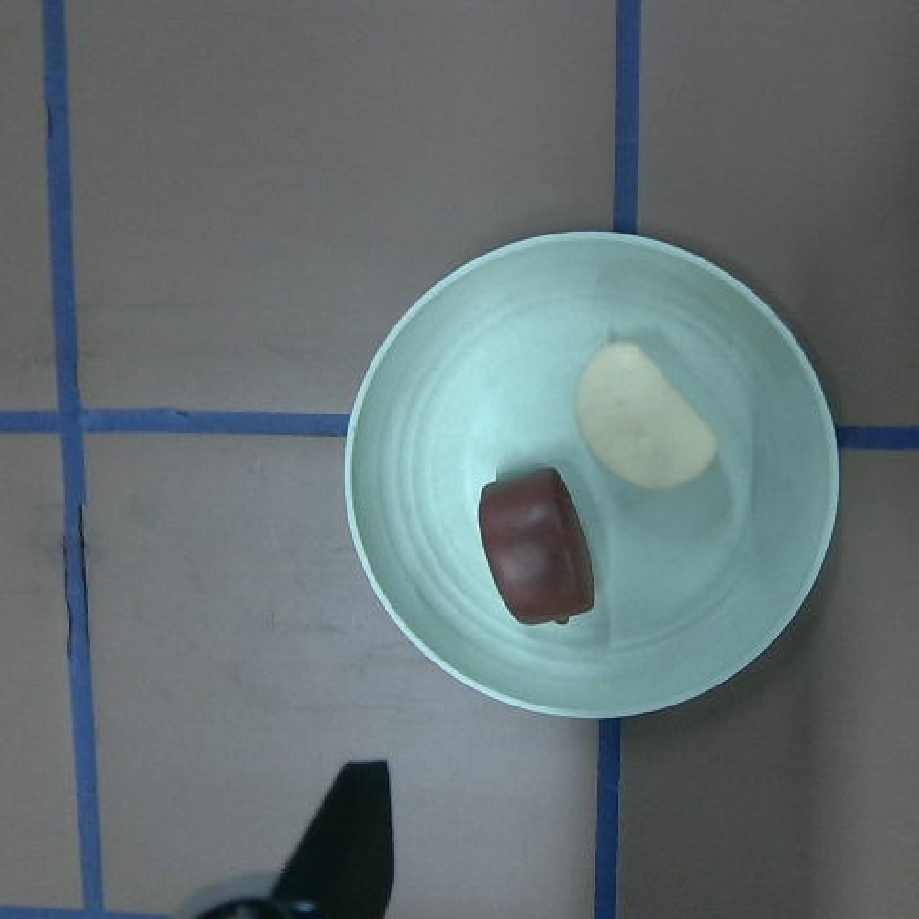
For alignment with the pale green plate seen at (707, 565), the direction of travel is right.
The camera sees the pale green plate seen at (707, 565) at a depth of 385 mm.
